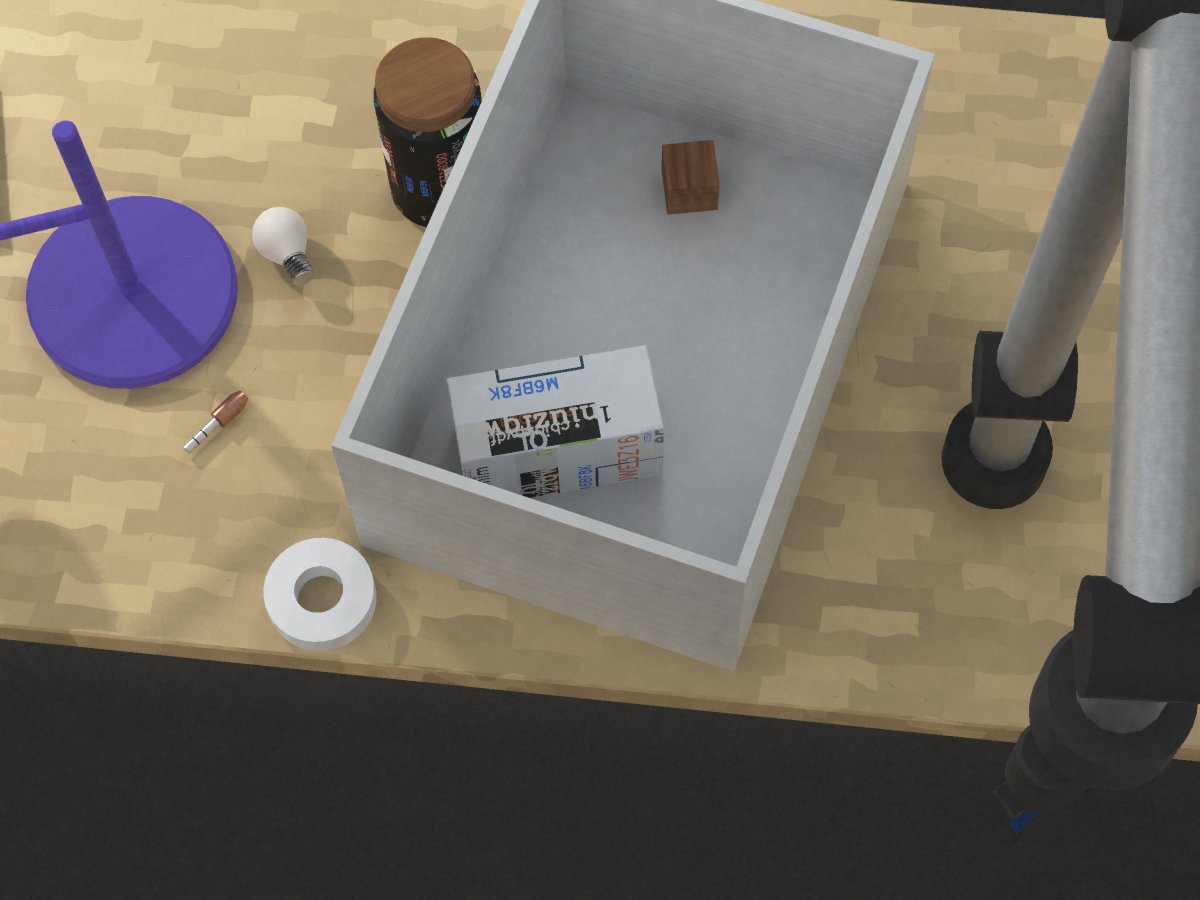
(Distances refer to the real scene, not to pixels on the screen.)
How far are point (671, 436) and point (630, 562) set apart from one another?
7.82 inches

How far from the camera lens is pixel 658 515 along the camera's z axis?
1.610 metres

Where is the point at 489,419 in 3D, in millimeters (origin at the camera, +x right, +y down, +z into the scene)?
(-71, -19, 1553)

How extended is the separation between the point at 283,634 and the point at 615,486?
239mm

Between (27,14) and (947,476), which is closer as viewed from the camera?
(947,476)

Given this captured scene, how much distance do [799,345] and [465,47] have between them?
1.099 ft

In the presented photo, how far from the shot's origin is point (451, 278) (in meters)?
1.580

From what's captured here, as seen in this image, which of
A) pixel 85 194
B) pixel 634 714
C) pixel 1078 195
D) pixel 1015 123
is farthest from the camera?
pixel 634 714

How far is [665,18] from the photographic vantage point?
5.282ft

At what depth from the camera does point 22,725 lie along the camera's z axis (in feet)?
8.144

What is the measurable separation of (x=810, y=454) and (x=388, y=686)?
0.973 metres

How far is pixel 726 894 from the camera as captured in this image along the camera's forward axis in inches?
94.71

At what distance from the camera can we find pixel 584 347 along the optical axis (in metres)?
1.659

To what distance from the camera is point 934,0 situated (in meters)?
2.805

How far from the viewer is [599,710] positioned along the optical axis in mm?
2481

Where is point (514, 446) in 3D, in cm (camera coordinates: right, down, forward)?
(-5.4, -0.2, 154.5)

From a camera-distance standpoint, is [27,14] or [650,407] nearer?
[650,407]
